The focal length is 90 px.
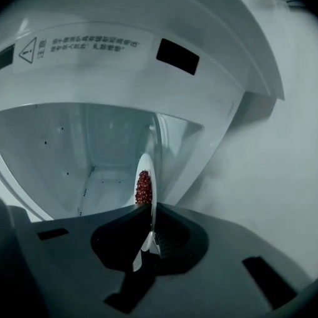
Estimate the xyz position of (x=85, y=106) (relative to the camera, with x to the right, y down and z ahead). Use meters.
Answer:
(-0.203, -0.148, 0.201)

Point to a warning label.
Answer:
[80,43]

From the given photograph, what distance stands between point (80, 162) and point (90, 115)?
0.510 feet

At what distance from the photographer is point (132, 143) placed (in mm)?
332

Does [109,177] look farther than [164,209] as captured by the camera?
Yes

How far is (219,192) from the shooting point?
9.7 cm

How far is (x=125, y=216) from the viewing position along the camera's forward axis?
6.8 cm

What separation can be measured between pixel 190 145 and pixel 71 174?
30.1 cm

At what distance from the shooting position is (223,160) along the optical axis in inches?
3.78

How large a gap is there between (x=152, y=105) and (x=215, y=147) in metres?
0.068

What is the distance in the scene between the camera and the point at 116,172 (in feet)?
1.208

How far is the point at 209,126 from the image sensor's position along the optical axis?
6.6 centimetres

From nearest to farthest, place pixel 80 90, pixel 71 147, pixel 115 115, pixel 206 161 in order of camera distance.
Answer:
pixel 80 90 < pixel 206 161 < pixel 71 147 < pixel 115 115

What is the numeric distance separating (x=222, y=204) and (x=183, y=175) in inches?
2.38

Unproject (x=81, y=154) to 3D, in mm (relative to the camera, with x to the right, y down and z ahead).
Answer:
(-253, -15, 256)

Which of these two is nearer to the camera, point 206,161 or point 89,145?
point 206,161

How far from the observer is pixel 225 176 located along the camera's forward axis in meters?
0.093

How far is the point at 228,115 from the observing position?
0.206ft
